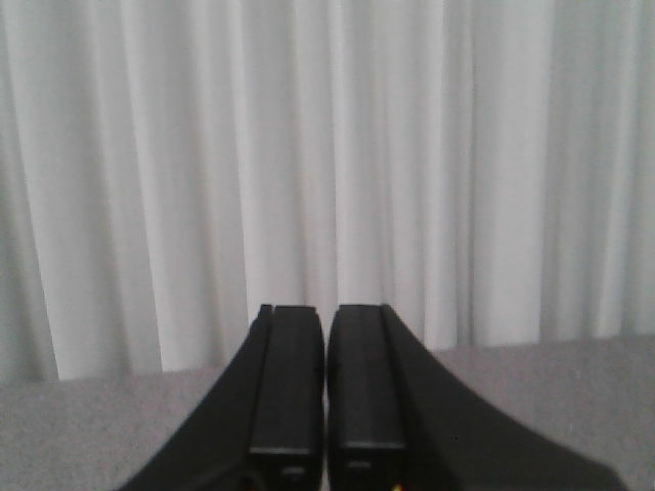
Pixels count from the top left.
Q: dist the spot at pixel 500,318 to the spot at pixel 270,357, in centimetres? No need to be exact. Digits only.
A: 73
Q: Depth reading at the spot at pixel 282,182, in centimetres? No need to be exact. Digits only.
A: 71
Q: How far apart are the spot at pixel 359,368 and the spot at pixel 445,258 in real space, point to point, in centimetres? No need to be exact. Digits only.
A: 64
Q: Distance of the spot at pixel 500,318 from the lens, in centimetres? No need to be exact. Digits only.
A: 76
